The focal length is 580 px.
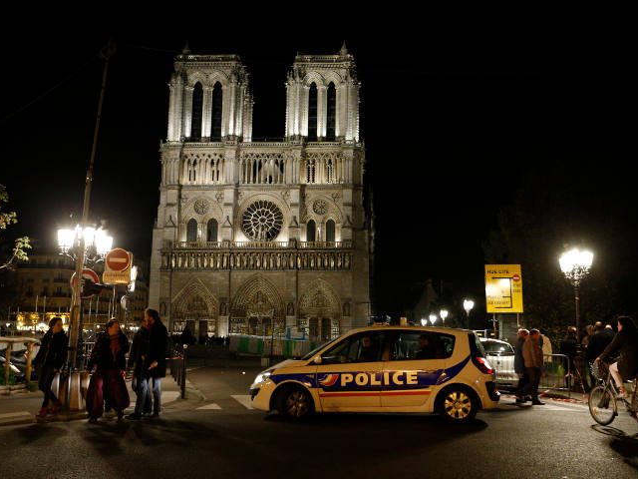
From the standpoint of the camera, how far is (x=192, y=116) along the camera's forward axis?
46.1 metres

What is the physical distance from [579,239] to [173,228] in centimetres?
3062

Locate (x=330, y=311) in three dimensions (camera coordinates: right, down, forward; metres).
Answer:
(0.87, 5.40, 43.28)

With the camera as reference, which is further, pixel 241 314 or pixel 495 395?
pixel 241 314

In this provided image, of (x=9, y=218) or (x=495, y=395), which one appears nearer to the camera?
(x=495, y=395)

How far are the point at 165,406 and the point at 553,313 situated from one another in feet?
52.0

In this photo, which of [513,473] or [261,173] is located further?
[261,173]

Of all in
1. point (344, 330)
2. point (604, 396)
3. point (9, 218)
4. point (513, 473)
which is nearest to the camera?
point (513, 473)

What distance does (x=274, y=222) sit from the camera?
148 ft

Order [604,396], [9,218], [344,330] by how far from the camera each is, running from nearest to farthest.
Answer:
[604,396] → [9,218] → [344,330]

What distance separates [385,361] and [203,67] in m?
42.1

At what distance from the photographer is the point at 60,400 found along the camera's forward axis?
832 centimetres

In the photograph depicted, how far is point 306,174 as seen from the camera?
44886 mm

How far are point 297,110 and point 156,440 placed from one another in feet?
132

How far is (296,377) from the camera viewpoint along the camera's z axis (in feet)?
25.2

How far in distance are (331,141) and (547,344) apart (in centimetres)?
3288

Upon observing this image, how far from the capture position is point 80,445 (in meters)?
6.28

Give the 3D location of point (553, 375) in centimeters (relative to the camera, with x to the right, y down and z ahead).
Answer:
(603, 349, 1465)

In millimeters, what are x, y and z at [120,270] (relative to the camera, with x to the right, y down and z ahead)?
(-3773, 596, 11167)

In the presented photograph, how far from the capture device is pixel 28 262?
6622 centimetres

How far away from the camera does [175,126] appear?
147 ft

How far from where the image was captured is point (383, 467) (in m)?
5.15

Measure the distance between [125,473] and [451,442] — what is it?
3.29 meters
